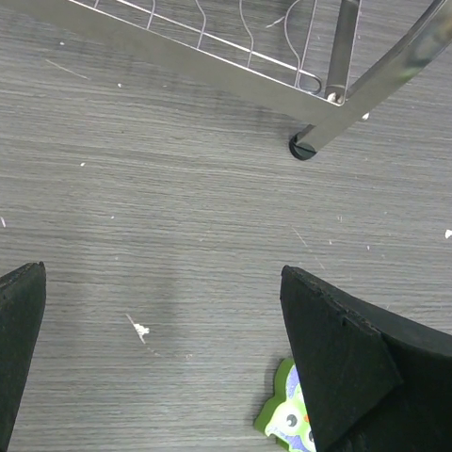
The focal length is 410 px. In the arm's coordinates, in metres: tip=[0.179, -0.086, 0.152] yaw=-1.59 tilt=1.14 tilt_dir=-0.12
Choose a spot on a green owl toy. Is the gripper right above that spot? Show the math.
Green owl toy: pixel (282, 420)
Going straight down, the gripper lands at: (121, 304)
Offset right in the picture ~ 0.108 m
Offset up in the picture ~ -0.077 m
Picture right, in the arm's axes = (cos(yaw), sin(yaw)) = (cos(-1.59), sin(-1.59)) = (-0.019, -1.000)
Picture up, in the arm's axes = (-sin(yaw), cos(yaw)) = (1.000, -0.019)
Move = offset right * picture right + offset up * picture up = 0.108 * (-0.019, -1.000) + (-0.077) * (1.000, -0.019) = (-0.079, -0.107) m
Goal = tip + move = (0.179, -0.086) + (-0.079, -0.107) = (0.100, -0.193) m
Distance to move = sqrt((-0.079)**2 + (-0.107)**2) = 0.133 m
Lined up (within 0.02 m)? 0.133 >= 0.02, so no
